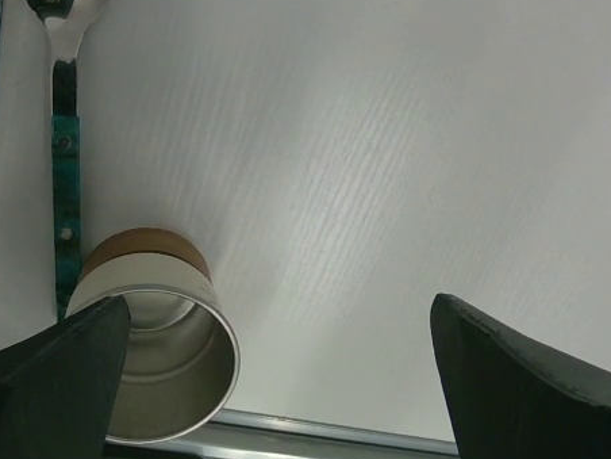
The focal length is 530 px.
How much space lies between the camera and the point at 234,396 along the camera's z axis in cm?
32.8

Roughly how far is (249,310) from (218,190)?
7.6cm

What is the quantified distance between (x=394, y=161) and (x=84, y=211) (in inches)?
6.58

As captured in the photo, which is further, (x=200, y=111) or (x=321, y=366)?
(x=321, y=366)

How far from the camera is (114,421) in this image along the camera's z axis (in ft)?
0.74

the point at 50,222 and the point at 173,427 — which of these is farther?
the point at 50,222

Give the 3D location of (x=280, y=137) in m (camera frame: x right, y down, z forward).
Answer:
(-0.013, -0.048, 0.275)

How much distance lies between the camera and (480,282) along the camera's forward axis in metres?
0.34

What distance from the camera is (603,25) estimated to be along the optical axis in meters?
0.30

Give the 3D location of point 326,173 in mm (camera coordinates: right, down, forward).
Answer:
(11, -30, 289)

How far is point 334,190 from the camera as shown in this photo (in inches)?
11.56

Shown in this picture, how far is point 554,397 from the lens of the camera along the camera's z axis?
0.272 feet

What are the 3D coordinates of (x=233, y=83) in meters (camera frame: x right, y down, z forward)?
(-0.036, -0.071, 0.258)

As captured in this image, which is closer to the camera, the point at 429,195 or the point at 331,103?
the point at 331,103

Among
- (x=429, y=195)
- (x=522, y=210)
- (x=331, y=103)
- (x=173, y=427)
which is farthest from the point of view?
(x=522, y=210)

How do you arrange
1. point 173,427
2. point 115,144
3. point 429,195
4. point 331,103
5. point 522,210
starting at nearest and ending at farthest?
1. point 173,427
2. point 115,144
3. point 331,103
4. point 429,195
5. point 522,210

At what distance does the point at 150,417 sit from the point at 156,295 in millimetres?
74

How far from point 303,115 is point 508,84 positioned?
0.385ft

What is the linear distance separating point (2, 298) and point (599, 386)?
0.27 meters

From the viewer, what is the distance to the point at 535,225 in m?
0.34

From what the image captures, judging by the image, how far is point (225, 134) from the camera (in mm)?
267

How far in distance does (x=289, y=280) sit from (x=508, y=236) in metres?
0.14

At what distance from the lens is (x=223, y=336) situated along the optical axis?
0.24 m
